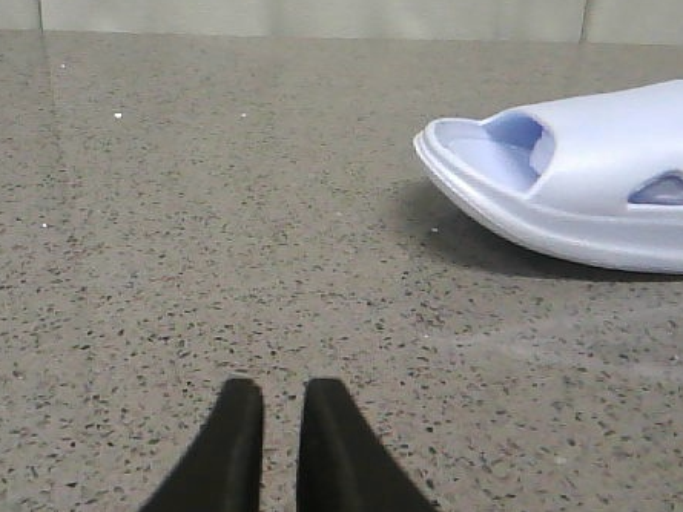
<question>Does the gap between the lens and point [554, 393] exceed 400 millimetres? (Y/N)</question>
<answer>N.</answer>
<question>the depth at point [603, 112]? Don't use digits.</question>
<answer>Three hundred sixteen millimetres.</answer>
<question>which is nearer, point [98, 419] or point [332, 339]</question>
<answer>Point [98, 419].</answer>
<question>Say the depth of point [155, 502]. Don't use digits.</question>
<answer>Seventy-nine millimetres.</answer>
